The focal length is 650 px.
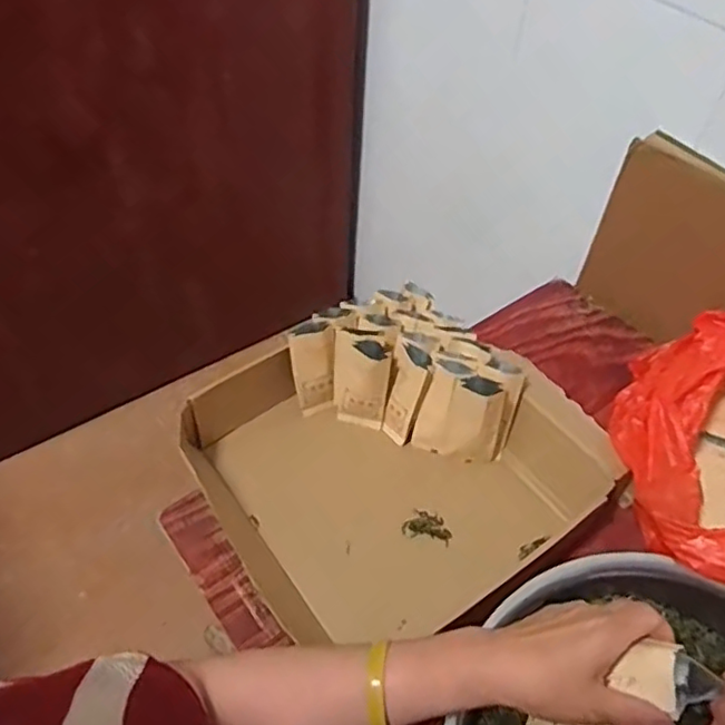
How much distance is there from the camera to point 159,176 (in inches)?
40.58

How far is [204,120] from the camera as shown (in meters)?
1.005

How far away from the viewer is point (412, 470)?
76.7 cm

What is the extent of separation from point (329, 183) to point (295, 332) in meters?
0.550

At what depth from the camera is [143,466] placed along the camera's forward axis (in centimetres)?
121.5

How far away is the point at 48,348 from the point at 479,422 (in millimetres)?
787

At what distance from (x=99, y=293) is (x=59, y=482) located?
372 millimetres

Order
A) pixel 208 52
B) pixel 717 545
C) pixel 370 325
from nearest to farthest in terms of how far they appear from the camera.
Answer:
pixel 717 545 < pixel 370 325 < pixel 208 52

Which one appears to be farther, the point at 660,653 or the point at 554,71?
the point at 554,71

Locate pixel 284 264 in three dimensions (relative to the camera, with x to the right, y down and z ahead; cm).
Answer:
(-14.5, -18.3, 121.0)

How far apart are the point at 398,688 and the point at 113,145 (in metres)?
0.843

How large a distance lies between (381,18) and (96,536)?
0.996 meters

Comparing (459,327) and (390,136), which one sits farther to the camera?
(390,136)

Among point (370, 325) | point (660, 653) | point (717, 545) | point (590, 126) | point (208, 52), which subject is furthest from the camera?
point (208, 52)

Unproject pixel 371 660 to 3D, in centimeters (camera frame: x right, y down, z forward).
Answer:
(0.6, 20.9, 45.9)

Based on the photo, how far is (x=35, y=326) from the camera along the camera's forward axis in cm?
106.9

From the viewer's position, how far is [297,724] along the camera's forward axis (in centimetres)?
43.7

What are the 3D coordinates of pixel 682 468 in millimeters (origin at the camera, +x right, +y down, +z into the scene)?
(286, 94, 579)

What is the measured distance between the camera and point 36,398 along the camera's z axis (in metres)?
1.146

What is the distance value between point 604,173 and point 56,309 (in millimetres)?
860

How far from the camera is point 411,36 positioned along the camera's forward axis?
1.012 m

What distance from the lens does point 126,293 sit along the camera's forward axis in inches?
44.12

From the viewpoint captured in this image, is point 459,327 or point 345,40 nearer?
point 459,327
